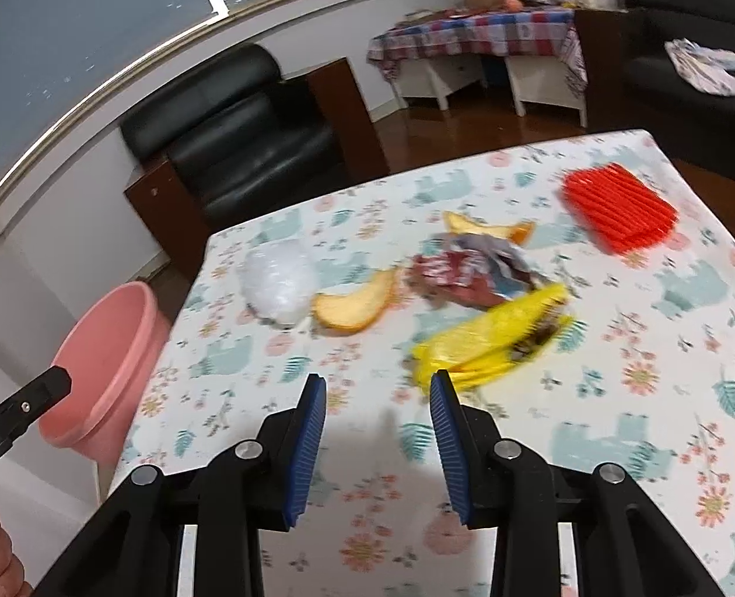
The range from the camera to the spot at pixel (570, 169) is 27.9cm.
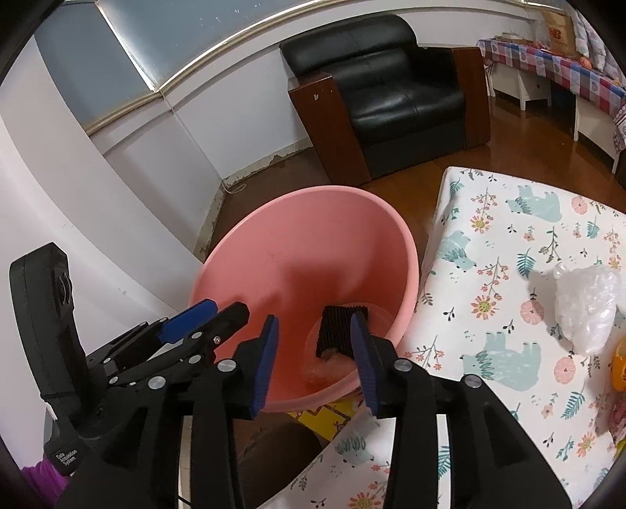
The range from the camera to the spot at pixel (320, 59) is 101.1cm.
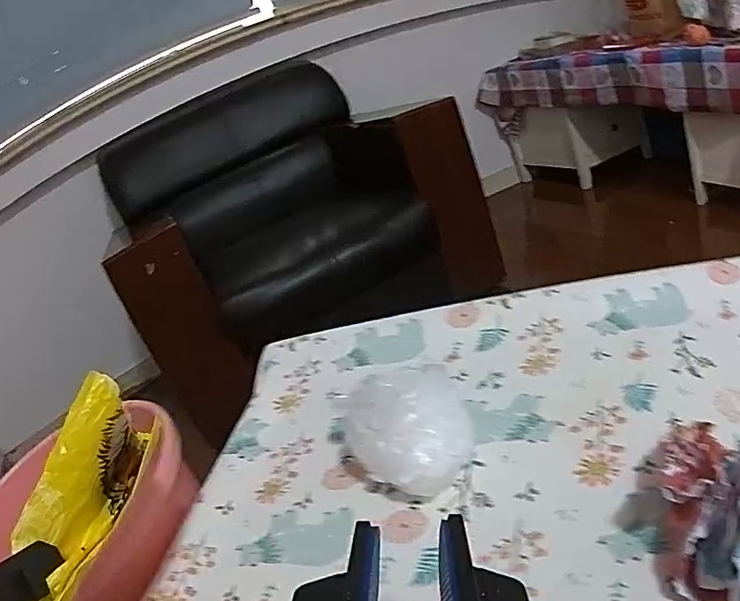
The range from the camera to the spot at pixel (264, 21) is 169.2cm.
